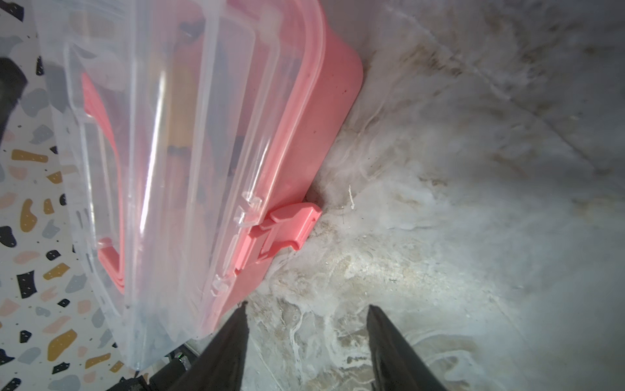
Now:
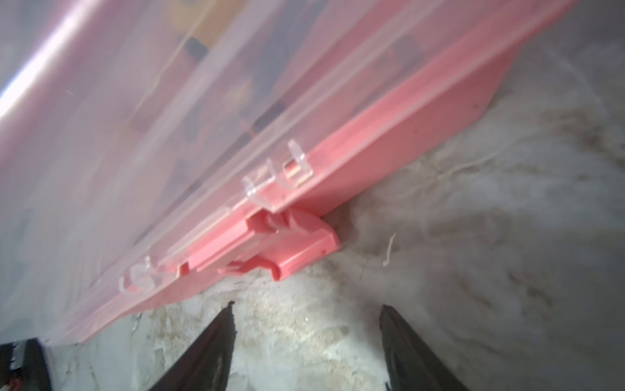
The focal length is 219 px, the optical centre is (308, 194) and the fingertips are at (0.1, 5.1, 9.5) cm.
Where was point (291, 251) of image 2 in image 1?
[297, 227]
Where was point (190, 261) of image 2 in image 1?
[236, 266]
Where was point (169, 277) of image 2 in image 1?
[232, 279]
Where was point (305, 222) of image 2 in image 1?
[286, 213]
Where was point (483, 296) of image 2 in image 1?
[411, 198]
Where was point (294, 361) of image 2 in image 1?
[331, 289]
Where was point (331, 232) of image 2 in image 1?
[312, 206]
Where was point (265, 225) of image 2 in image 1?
[261, 230]
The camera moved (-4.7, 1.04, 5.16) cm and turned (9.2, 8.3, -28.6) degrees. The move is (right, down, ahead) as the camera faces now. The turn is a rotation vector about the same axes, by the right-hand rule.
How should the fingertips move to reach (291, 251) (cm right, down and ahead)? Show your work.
In image 1: (297, 227)
Lens distortion: small
With the camera's turn undone = (297, 227) rotated by (-9.2, -8.3, 28.6) degrees = (241, 246)
Parallax in x = 241 - 291 = -50 px
Pixels from centre = 241 - 308 = -67 px
Depth = (focal length * move right - pixels from centre * move ahead) / parallax = (219 * (-4.7) - (-67) * 5.16) / (-50) = (-1029.3 - (-345.72)) / (-50) = -683.58 / (-50) = 13.7 cm
Right of the camera ≈ -1.1 cm
Down from the camera ≈ 3.3 cm
Offset = (right, down, depth) - fingertips = (-1.1, 3.3, 13.7) - (0.1, 5.1, 9.5) = (-1.2, -1.8, 4.2) cm
Is that point where the fingertips would close? no
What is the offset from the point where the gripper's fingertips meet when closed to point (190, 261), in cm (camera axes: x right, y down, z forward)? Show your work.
In image 1: (236, 266)
Lens distortion: small, but non-square pixels can throw off triangulation
Depth ≈ 8.6 cm
Right of the camera = (x - centre x) * depth / focal length = (190 - 308) * 8.6 / 219 = -4.6 cm
Down from the camera = (y - centre y) * depth / focal length = (261 - 194) * 8.6 / 219 = 2.6 cm
Offset = (right, down, depth) - fingertips = (-4.6, 2.6, 8.6) - (0.1, 5.1, 9.5) = (-4.7, -2.5, -0.9) cm
Is that point where the fingertips would close? no
